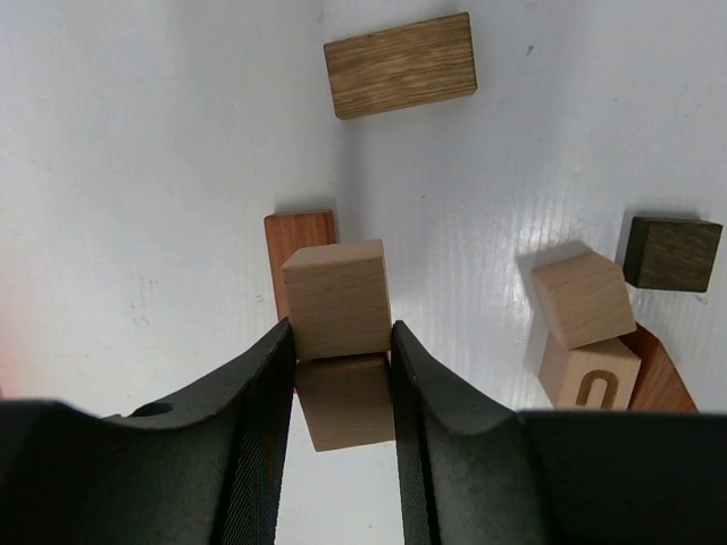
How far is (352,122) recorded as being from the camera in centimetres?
20.0

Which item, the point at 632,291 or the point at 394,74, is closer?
the point at 394,74

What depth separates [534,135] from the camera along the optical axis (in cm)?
19.2

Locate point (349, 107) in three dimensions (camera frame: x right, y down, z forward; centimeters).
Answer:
(-0.5, -7.0, 18.5)

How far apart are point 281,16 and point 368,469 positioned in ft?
0.757

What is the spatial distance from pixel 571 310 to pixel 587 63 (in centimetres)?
10.3

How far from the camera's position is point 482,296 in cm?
21.4

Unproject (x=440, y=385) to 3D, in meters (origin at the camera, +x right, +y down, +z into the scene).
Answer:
(0.016, 0.022, 0.090)

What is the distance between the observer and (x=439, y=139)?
19.7cm

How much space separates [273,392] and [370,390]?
0.039m

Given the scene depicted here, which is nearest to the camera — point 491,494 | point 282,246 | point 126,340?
point 491,494

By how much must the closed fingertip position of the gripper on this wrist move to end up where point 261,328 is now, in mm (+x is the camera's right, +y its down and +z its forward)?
(-46, 10, 83)

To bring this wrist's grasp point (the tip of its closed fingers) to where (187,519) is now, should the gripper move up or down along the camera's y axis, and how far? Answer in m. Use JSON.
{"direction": "down", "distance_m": 0.018}

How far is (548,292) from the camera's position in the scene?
183 millimetres

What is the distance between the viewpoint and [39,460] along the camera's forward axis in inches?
1.42

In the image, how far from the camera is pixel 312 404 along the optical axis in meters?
0.138

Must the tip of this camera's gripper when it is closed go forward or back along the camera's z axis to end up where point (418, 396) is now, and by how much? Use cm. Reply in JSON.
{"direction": "back", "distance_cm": 6.6}

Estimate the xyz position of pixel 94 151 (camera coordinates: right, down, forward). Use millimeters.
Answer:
(-132, -61, 217)

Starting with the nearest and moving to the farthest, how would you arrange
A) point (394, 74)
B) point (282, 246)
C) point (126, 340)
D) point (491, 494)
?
point (491, 494) → point (394, 74) → point (282, 246) → point (126, 340)

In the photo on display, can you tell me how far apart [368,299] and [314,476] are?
0.545 ft

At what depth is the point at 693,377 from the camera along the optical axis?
0.695 ft

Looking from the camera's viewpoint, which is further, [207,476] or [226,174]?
[226,174]

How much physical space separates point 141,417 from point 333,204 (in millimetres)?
154

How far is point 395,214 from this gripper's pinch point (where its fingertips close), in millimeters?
78

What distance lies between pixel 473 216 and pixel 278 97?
10.4 centimetres

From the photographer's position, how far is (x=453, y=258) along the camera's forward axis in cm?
21.1

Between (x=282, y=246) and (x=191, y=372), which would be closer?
(x=282, y=246)
